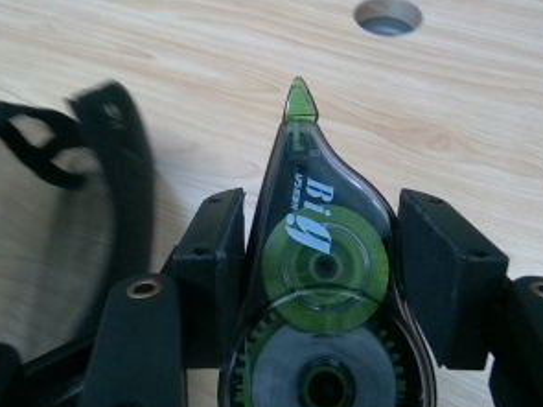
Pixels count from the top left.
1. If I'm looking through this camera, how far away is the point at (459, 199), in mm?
206 mm
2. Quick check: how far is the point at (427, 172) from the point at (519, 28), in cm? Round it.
15 cm
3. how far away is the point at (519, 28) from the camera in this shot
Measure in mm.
275 mm
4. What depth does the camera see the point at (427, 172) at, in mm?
216 mm
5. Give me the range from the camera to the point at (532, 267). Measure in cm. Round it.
18 cm
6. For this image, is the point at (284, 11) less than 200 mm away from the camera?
no
